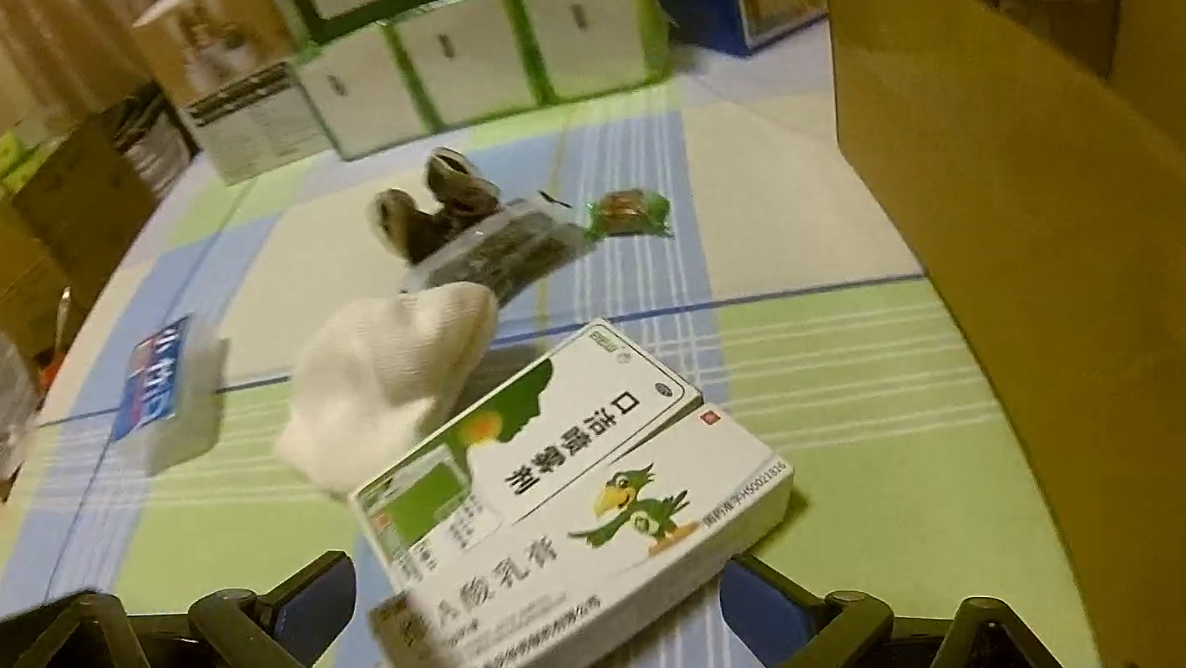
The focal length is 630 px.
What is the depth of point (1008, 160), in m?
0.14
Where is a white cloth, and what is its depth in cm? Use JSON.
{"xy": [382, 373], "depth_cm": 23.0}
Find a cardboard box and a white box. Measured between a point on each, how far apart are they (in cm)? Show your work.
Cardboard box: pixel (560, 588), depth ≈ 16.1 cm
White box: pixel (462, 45), depth ≈ 36.5 cm
Offset across the image ≈ 29.6 cm
Depth offset = 36.5 - 16.1 = 20.4 cm
Total distance = √(offset across the image² + depth offset²) = √(29.6² + 20.4²) = 35.9 cm
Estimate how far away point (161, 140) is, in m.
1.20
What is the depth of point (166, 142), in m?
1.22
